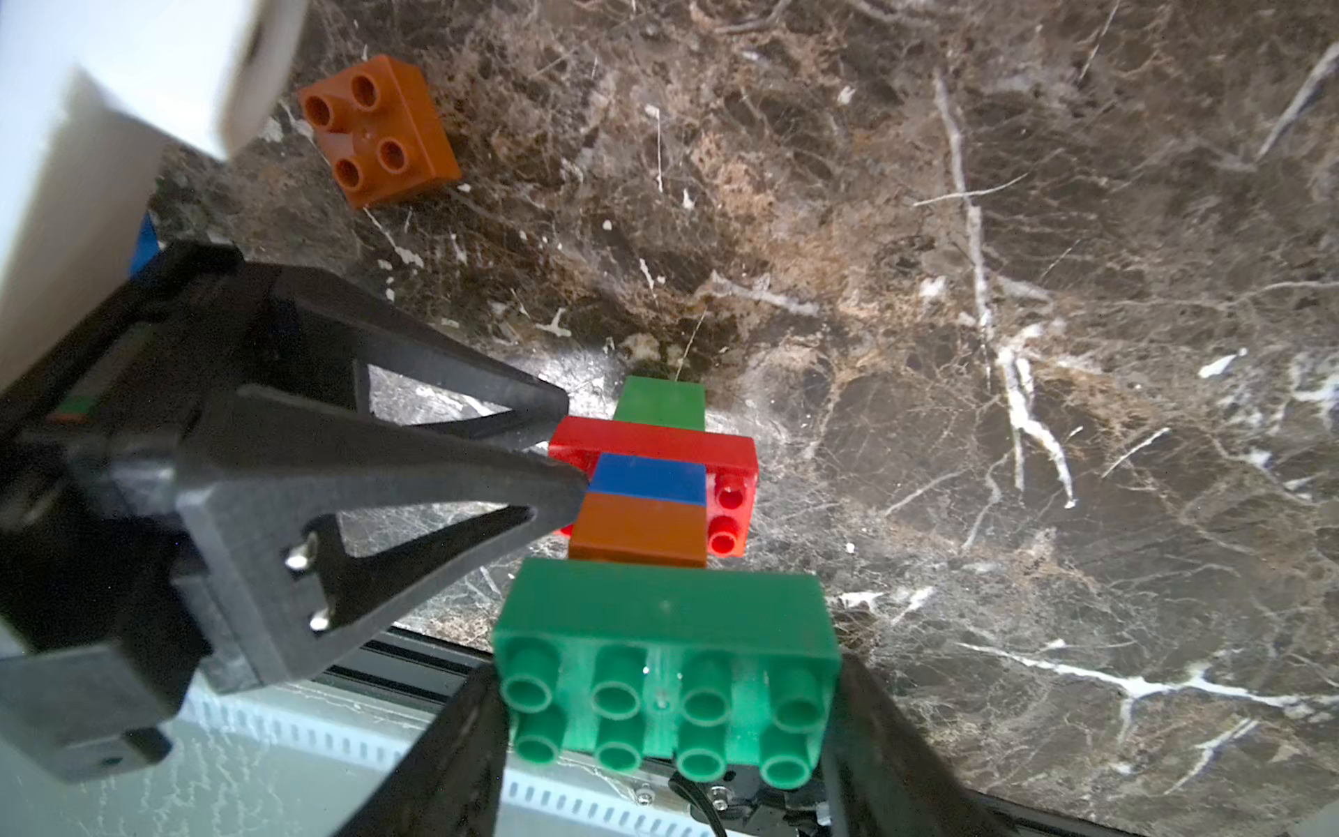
Query: I want to know how far the orange square @ 378,130 is from the camera. I need it in inches. Round it.
Result: About 6 in from the camera.
Query: Is the orange square @ 378,130's width under 2 in? (Y/N)
Result: Y
Query: Tell me how far it is between the green oblong brick @ 666,609 and the orange square @ 378,130. I need it in inches. Round it.
Result: Roughly 6 in in a straight line.
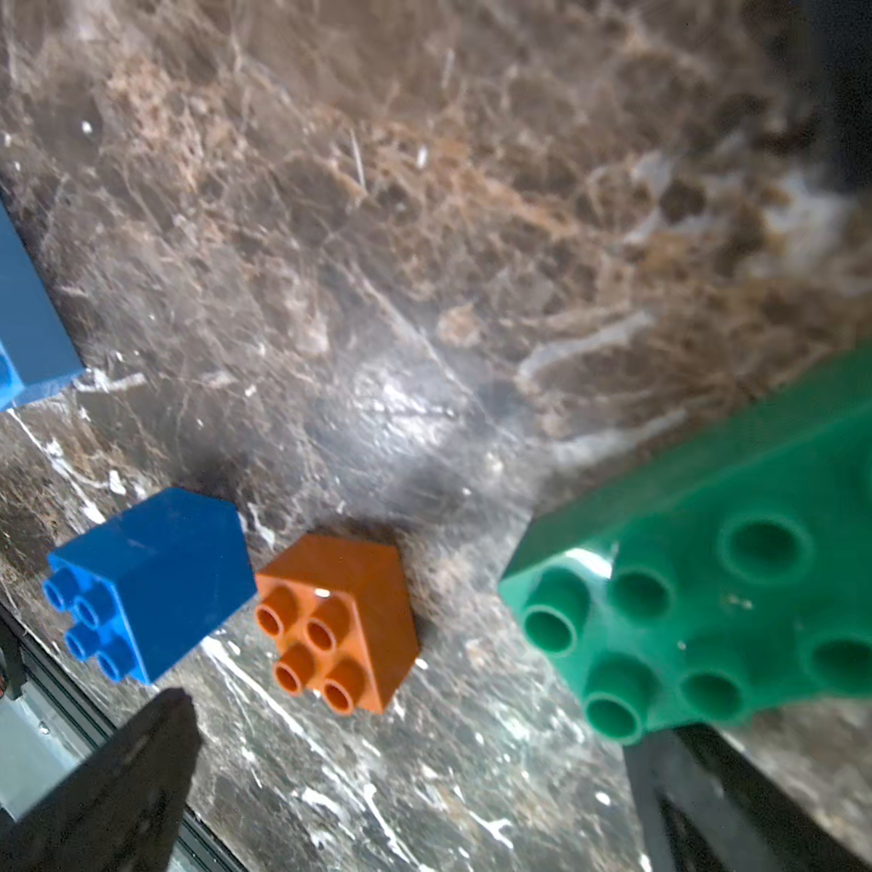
Query: I want to know how far the green oblong brick @ 812,544 is from the camera. I need it in inches. Round it.
Result: About 2 in from the camera.
Query: Tell me how far it is between the green oblong brick @ 812,544 and the orange square @ 336,623. I need it in inches. Round it.
Result: Roughly 3 in in a straight line.
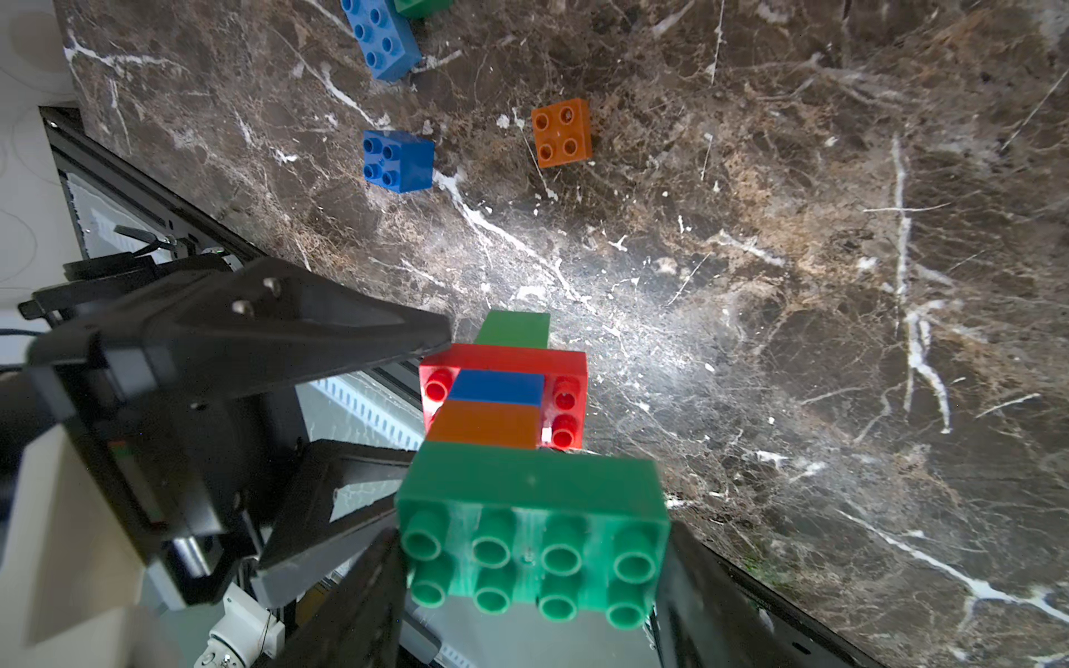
Query: I want to know how far the blue square @ 398,162 is from the camera. I need it in inches. Round it.
Result: About 10 in from the camera.
Query: Tell me how far it is between the orange square @ 563,132 and the blue square @ 398,162. I need it in inches. Round it.
Result: Roughly 5 in in a straight line.
